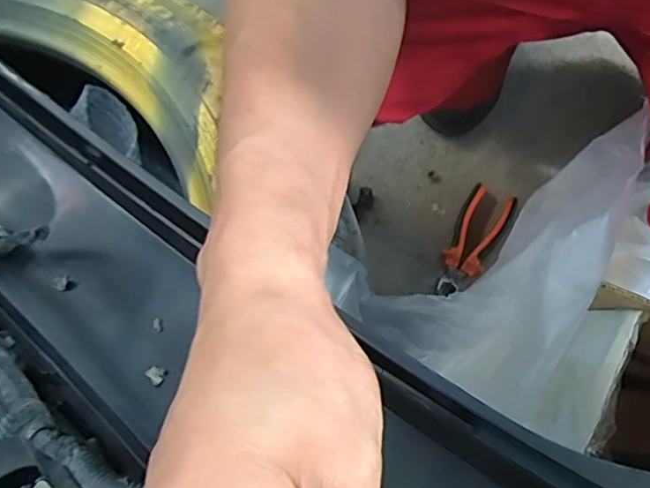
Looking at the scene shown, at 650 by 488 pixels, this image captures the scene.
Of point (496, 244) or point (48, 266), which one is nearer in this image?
point (48, 266)

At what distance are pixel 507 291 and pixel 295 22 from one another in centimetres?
26.5

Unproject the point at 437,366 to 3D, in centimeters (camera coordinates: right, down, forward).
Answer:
(8.8, 9.5, 43.6)

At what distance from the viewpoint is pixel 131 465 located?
378 mm

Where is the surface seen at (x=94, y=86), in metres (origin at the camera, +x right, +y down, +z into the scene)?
(-0.204, -0.144, 0.558)

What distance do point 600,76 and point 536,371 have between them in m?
0.56

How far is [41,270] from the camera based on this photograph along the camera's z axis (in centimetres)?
47.2

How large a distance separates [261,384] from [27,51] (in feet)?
1.84

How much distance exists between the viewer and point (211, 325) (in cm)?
20.5

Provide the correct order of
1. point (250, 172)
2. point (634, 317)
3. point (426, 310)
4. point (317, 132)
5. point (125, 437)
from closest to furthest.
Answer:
point (250, 172)
point (317, 132)
point (634, 317)
point (125, 437)
point (426, 310)

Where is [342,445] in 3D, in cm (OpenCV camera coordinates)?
(0.6, 6.1, 17.5)

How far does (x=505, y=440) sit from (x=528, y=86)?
1.909ft

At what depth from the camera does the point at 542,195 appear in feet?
1.65

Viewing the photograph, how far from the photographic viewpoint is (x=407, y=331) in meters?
0.45

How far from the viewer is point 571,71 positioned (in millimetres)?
741

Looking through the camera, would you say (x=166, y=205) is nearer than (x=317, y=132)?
No

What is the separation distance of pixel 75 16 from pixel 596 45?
62.7 cm

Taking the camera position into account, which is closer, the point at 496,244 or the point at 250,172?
the point at 250,172

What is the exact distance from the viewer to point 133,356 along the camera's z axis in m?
0.43

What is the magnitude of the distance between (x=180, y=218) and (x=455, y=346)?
23.4 cm

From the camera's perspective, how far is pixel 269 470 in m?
0.17

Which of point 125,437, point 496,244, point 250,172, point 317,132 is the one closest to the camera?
point 250,172

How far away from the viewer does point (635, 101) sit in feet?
2.30
